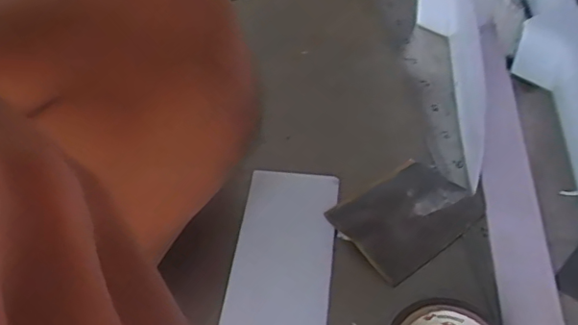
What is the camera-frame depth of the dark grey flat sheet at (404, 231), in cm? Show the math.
Edges: (377, 270), (480, 191)
Real size parallel to the image plane ≈ 7.1 cm
Apparent size = √((480 − 377)² + (270 − 191)²) = 130 px
Focal length ≈ 560 px
Distance from the camera = focal length × real size / apparent size = 560 × 7.1 / 130 = 30.6 cm
